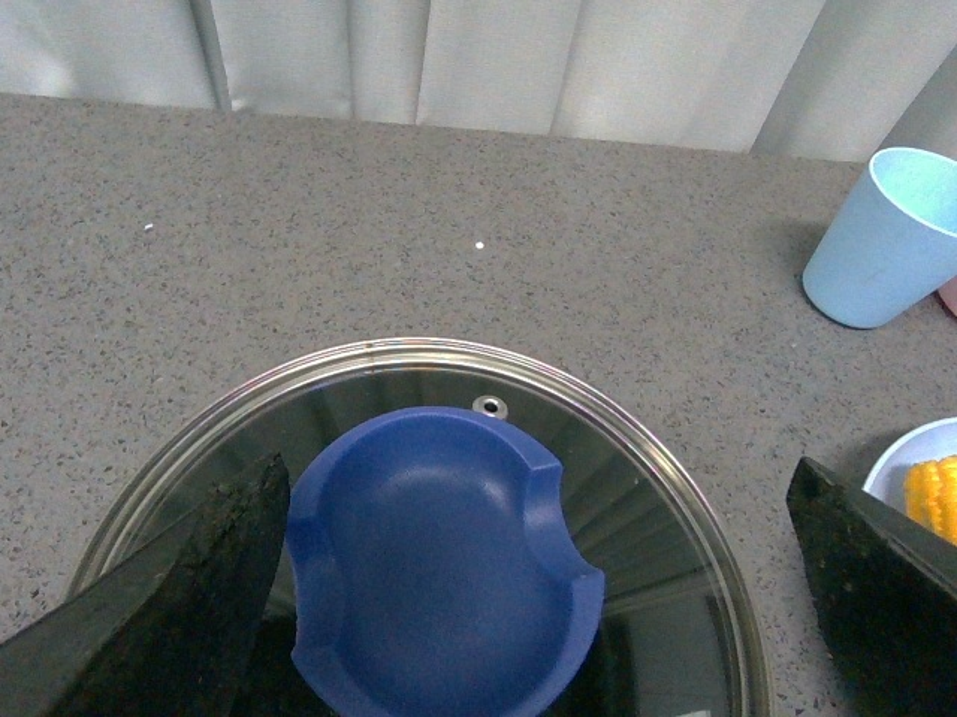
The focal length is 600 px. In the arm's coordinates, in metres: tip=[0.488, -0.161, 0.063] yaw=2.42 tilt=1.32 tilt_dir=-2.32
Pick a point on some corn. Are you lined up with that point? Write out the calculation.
Corn: pixel (932, 481)
Spot straight below the gripper: (525, 512)
Error right in the picture ~ 0.202 m
Error up in the picture ~ 0.090 m
Picture right, in the arm's axes = (cos(yaw), sin(yaw)) = (cos(2.42), sin(2.42)) = (-0.751, 0.661)
Picture up, in the arm's axes = (-sin(yaw), cos(yaw)) = (-0.661, -0.751)
Move = error right * picture right + error up * picture up = 0.202 * (-0.751, 0.661) + 0.090 * (-0.661, -0.751) = (-0.211, 0.066) m
New position = tip + move = (0.488, -0.161) + (-0.211, 0.066) = (0.277, -0.095) m
Distance to move = sqrt((-0.211)**2 + 0.066**2) = 0.221 m
Lined up (within 0.02 m)? 0.221 >= 0.02, so no
